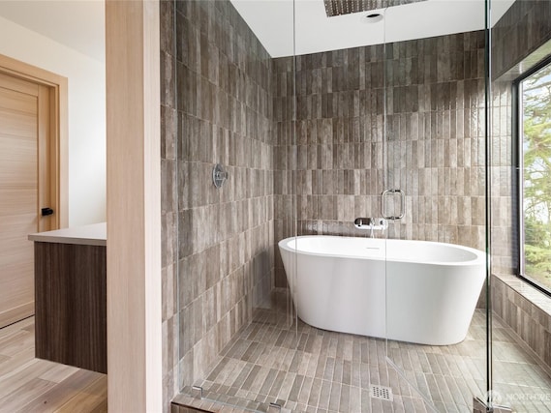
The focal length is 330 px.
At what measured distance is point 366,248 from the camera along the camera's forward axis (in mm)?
2341

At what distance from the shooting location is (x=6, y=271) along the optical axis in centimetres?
260

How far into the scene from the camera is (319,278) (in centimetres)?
223

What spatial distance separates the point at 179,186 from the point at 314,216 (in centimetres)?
96

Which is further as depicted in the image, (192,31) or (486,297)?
(192,31)

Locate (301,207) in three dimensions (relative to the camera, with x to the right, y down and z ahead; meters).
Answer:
(0.16, 0.01, 2.04)

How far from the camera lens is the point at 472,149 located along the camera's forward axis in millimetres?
1507

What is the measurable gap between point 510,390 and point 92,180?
3623 mm

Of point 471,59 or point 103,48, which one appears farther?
point 103,48

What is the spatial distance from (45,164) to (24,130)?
1.11 ft

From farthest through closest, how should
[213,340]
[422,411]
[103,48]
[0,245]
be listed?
[103,48] > [0,245] > [213,340] > [422,411]

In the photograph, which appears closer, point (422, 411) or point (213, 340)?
point (422, 411)

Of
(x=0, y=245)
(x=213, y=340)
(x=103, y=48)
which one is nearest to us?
(x=213, y=340)

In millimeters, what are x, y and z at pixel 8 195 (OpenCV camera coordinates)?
(-2188, -86, 2582)

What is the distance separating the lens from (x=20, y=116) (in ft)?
8.78

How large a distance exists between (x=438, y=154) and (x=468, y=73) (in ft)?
1.30

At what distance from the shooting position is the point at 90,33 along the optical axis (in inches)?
108

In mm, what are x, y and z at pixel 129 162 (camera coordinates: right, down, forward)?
(-589, -179, 1289)

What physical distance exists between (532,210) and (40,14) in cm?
333

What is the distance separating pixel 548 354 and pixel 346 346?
1107mm

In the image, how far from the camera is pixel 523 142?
1190 millimetres

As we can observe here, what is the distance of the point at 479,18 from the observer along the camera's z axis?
55.4 inches

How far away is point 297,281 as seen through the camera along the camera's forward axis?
2056 mm
